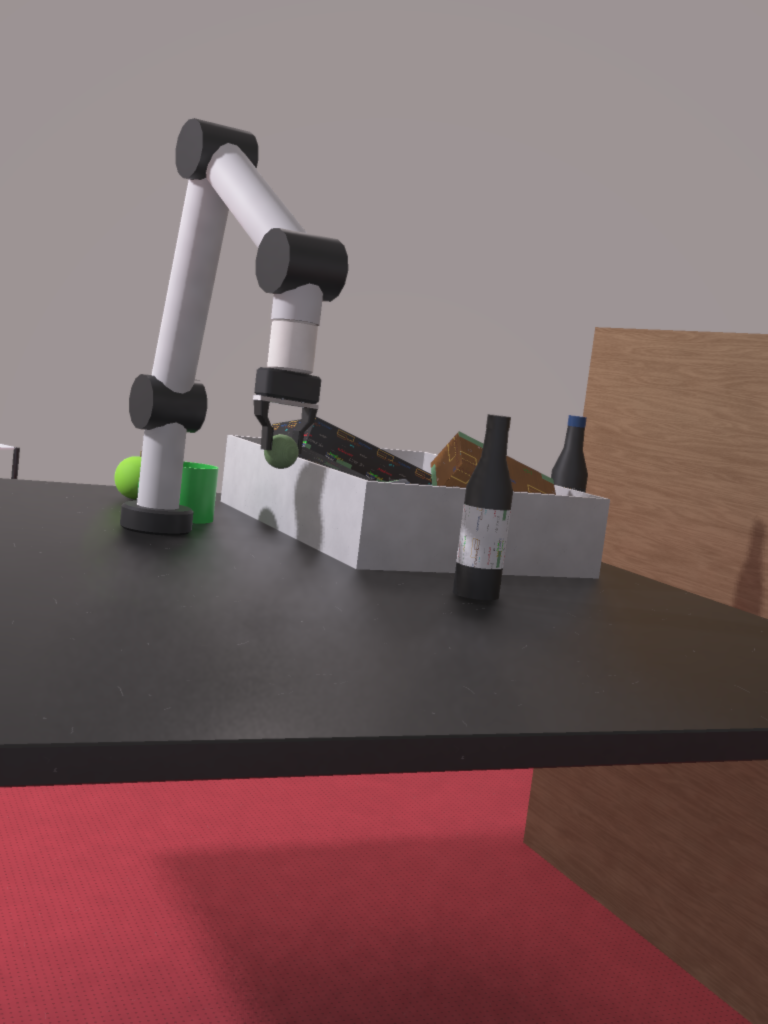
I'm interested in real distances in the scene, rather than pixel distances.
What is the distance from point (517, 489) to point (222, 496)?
2.007 feet

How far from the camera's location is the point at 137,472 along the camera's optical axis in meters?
2.023

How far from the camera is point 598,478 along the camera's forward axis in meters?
2.547

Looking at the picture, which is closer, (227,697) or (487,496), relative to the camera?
(227,697)

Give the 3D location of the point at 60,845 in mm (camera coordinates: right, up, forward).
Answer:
(-645, -664, 2419)

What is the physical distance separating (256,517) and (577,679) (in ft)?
3.060

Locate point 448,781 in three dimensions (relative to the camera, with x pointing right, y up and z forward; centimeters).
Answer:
(16.3, -68.2, 307.4)

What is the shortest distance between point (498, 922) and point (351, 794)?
665mm

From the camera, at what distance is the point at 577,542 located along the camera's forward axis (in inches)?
70.41

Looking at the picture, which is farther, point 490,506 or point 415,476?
point 415,476

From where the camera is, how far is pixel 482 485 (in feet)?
4.967

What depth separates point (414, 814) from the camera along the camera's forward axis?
281.9cm

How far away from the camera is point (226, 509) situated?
6.814ft

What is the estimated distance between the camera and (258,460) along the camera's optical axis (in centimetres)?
200.9

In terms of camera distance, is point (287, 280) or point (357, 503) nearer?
point (287, 280)

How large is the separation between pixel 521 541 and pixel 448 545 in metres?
0.119

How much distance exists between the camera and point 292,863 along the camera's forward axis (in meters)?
2.467
